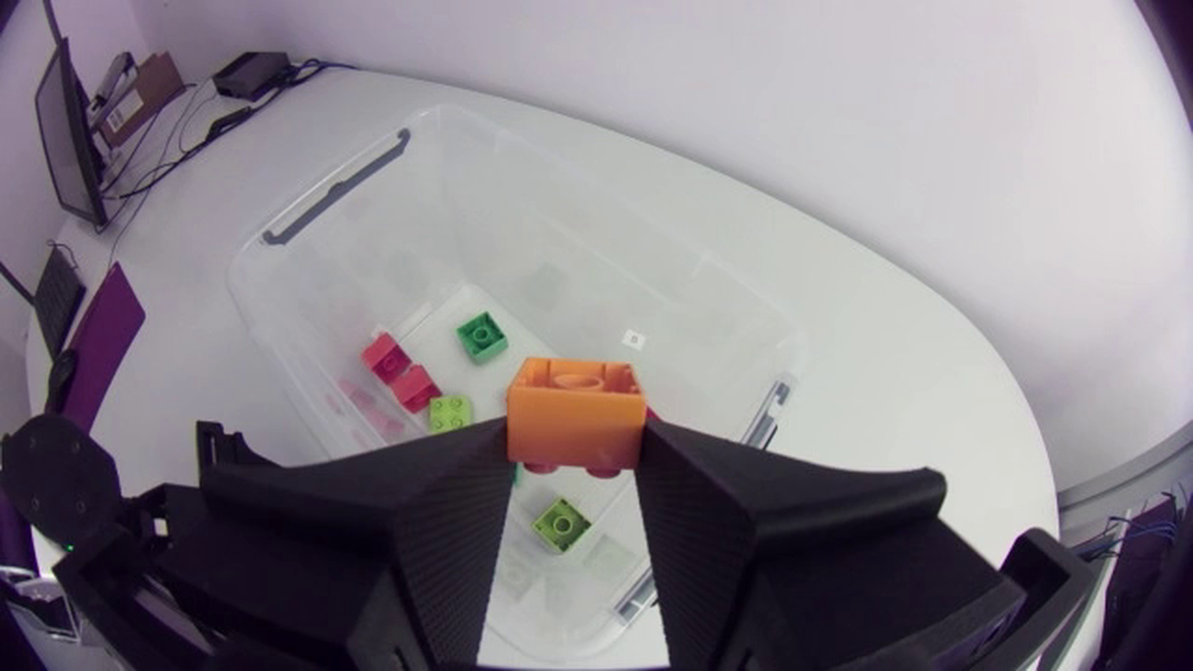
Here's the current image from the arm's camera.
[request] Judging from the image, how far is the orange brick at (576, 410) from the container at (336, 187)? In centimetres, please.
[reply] 23.3 cm
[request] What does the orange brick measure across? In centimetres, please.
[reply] 3.0 cm
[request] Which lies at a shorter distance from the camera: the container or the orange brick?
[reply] the orange brick
